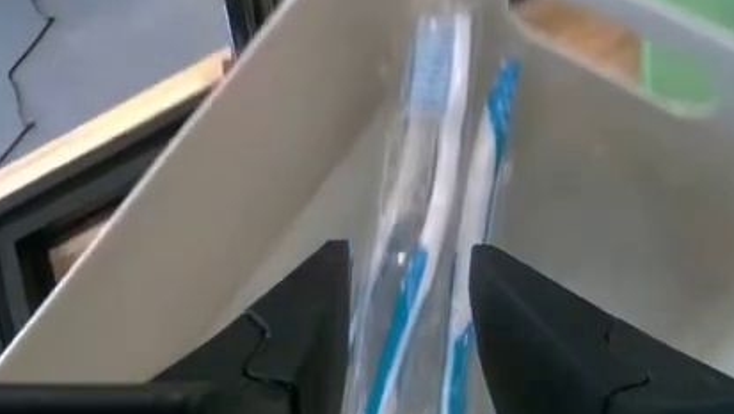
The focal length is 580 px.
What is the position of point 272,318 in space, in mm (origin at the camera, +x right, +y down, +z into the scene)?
(-12, 14, 75)

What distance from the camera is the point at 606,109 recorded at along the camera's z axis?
16.7 cm

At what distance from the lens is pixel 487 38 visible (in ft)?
0.535

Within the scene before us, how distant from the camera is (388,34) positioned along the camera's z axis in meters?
0.165

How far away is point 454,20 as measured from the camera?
0.513 feet

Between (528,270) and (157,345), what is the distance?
0.127 meters

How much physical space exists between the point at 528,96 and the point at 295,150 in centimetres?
7.3

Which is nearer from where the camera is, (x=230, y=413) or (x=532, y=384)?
(x=230, y=413)

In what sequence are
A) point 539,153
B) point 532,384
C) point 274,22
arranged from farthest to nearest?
point 539,153 > point 274,22 > point 532,384

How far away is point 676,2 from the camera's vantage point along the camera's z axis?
0.191m

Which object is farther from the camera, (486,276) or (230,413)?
(486,276)

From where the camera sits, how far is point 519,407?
83 millimetres

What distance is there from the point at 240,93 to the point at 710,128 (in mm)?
119

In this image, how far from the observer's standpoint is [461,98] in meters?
0.160

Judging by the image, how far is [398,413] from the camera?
0.528 feet

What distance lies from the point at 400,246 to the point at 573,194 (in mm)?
64

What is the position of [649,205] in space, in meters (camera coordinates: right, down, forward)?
(0.090, -0.001, 0.184)

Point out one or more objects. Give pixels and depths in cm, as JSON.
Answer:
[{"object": "blue wrapped toothbrush", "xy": [411, 237], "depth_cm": 16.5}, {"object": "white plastic bin", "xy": [674, 237], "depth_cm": 18.2}]
